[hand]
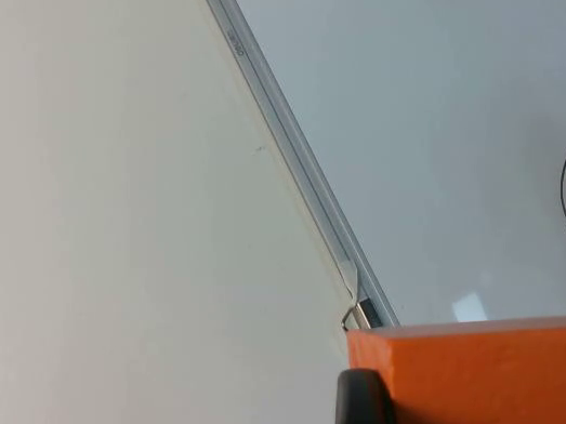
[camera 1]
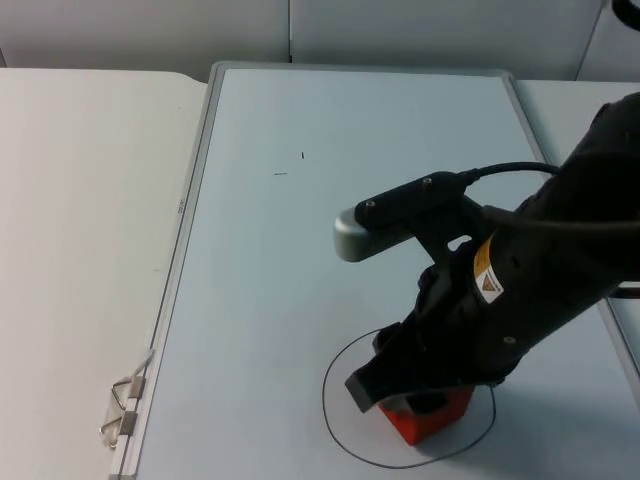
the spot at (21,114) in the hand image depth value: 44.7 centimetres
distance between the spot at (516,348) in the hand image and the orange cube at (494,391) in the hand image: 0.8 centimetres
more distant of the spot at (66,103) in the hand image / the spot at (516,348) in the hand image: the spot at (66,103) in the hand image
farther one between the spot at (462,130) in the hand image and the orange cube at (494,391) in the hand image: the spot at (462,130) in the hand image
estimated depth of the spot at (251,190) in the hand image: 43.0 centimetres
